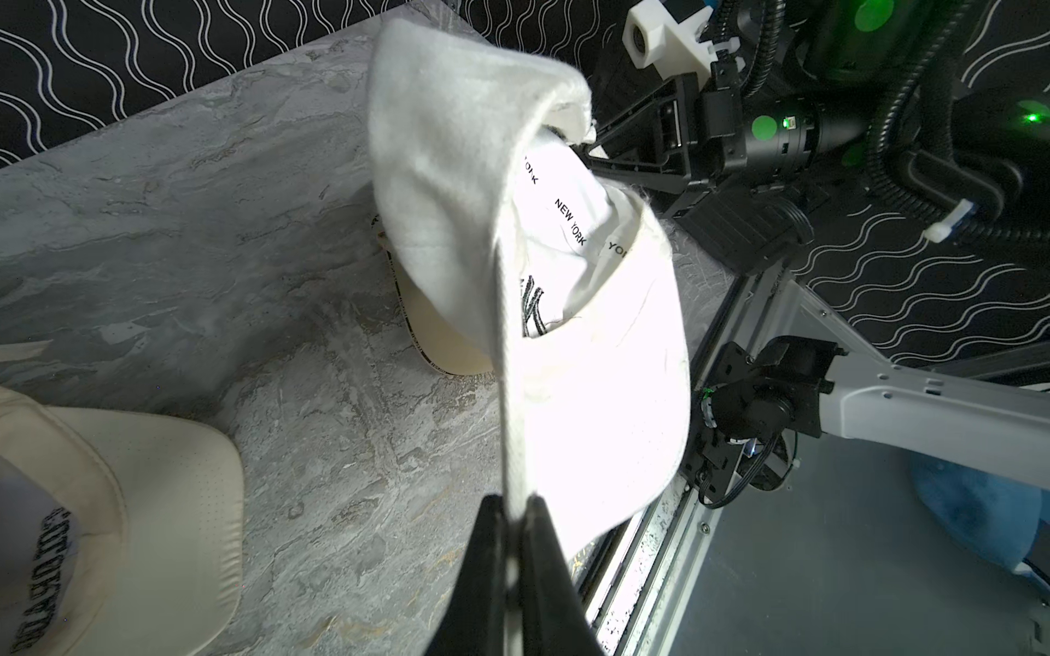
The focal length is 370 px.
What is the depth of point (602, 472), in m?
0.16
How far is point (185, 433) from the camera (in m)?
0.30
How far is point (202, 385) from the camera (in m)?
0.34
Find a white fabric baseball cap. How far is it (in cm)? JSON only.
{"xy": [476, 110], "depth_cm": 11.9}
